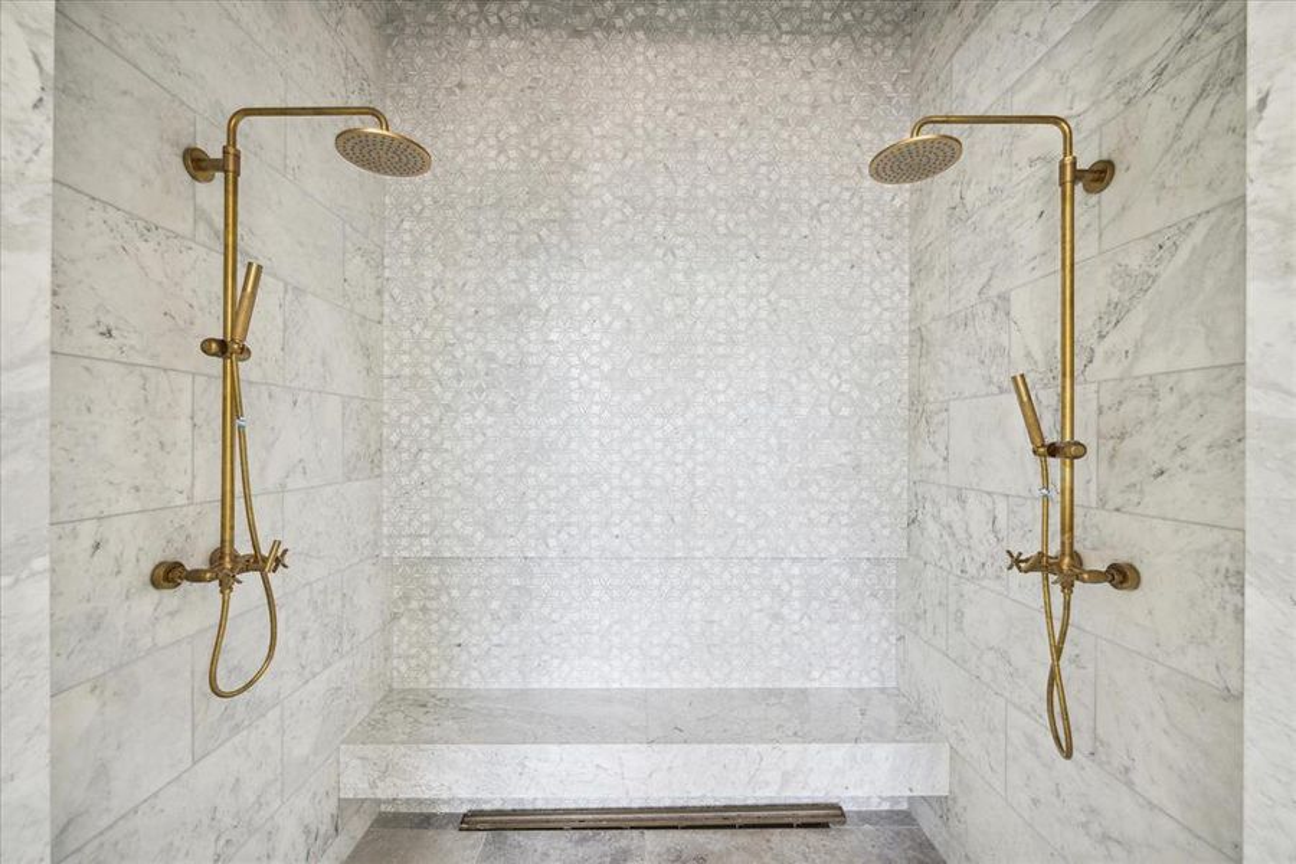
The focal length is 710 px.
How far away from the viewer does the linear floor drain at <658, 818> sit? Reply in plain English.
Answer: The z-distance from the camera to the linear floor drain at <658, 818> is 2.32 metres.
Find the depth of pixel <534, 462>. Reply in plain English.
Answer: Pixel <534, 462> sits 2.48 metres from the camera.
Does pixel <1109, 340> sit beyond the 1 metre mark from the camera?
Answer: Yes
